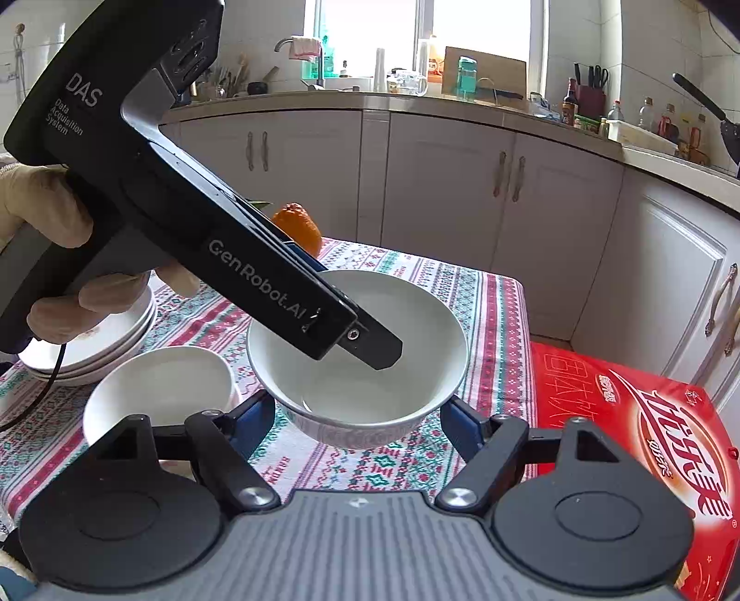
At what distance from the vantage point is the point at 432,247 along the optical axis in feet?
3.58

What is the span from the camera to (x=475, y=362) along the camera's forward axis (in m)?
0.34

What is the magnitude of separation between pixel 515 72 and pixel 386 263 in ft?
3.97

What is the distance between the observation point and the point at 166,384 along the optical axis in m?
0.23

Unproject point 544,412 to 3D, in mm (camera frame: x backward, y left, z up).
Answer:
(-292, -182, -92)

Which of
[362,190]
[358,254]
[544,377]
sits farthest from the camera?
[362,190]

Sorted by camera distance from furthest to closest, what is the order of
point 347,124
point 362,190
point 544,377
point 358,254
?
1. point 362,190
2. point 347,124
3. point 358,254
4. point 544,377

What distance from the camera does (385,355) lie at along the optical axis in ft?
0.46

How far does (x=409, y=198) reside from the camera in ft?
3.37

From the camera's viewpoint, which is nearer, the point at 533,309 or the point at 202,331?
the point at 202,331

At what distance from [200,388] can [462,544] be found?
0.23 meters

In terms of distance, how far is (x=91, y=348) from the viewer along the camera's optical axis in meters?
0.29

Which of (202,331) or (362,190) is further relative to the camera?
(362,190)

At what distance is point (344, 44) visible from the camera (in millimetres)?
1240

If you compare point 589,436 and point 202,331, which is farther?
point 202,331

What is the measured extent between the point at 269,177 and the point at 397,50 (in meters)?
0.88

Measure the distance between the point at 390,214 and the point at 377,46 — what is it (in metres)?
0.92

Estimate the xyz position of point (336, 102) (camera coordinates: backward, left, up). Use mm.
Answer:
(-896, 65, 650)

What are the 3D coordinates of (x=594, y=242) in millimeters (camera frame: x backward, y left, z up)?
(-900, -760, 240)

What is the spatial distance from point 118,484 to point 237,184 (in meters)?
1.28

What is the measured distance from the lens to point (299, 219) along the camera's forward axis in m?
0.44

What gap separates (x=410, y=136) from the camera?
3.022 ft

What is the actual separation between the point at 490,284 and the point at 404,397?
0.38 metres
